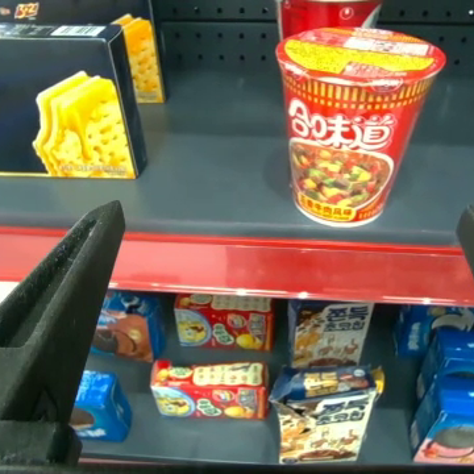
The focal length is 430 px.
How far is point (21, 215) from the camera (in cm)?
29.3
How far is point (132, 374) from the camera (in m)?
0.624
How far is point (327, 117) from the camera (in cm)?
23.6
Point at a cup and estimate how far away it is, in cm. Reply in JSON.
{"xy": [360, 124], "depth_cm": 23.4}
